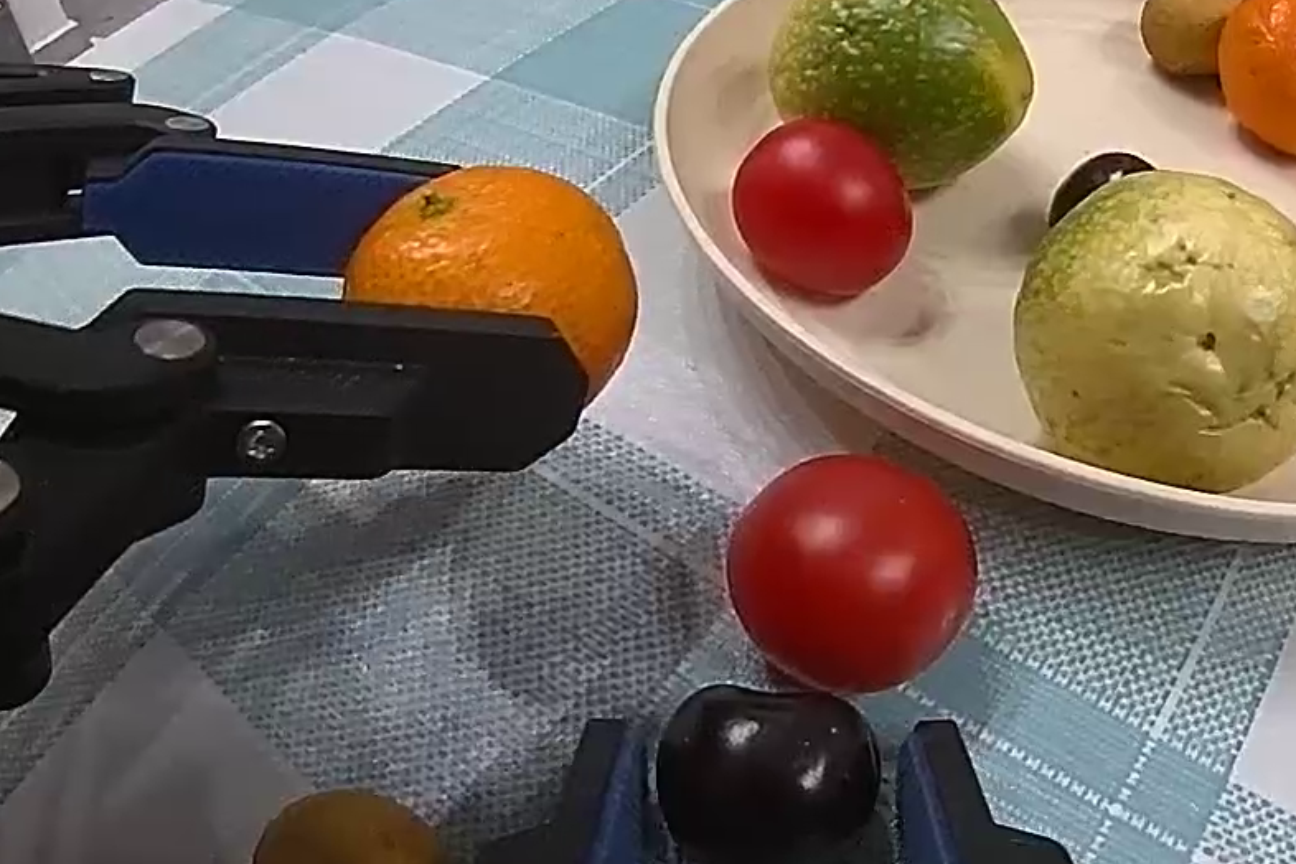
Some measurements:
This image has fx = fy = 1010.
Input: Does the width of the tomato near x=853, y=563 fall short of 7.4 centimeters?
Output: yes
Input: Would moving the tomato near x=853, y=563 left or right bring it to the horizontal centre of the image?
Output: left
